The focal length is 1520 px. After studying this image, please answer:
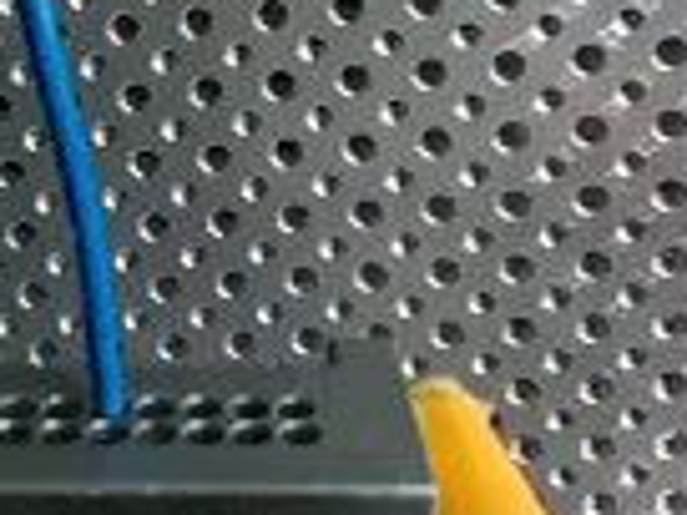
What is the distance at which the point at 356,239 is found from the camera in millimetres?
434

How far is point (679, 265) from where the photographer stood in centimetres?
43.8

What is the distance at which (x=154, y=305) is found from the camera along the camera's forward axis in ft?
1.46

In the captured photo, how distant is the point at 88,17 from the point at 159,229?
0.223ft

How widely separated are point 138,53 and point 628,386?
6.69 inches

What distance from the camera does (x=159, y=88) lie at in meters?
0.41

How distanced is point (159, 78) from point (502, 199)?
0.10 m

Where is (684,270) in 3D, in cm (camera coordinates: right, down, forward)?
(9.2, 0.3, 43.6)

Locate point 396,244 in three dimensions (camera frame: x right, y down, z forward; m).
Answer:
(0.015, -0.004, 0.437)

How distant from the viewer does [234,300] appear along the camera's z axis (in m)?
0.44

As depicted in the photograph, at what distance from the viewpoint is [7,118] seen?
16.48 inches

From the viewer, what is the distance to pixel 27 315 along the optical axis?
0.45 meters

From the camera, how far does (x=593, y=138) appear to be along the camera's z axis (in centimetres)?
42.0

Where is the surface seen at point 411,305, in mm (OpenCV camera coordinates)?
(19, 14, 448)

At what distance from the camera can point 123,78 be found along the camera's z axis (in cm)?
41.2

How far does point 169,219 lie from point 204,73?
4.6 centimetres

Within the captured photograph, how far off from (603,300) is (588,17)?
0.273 ft
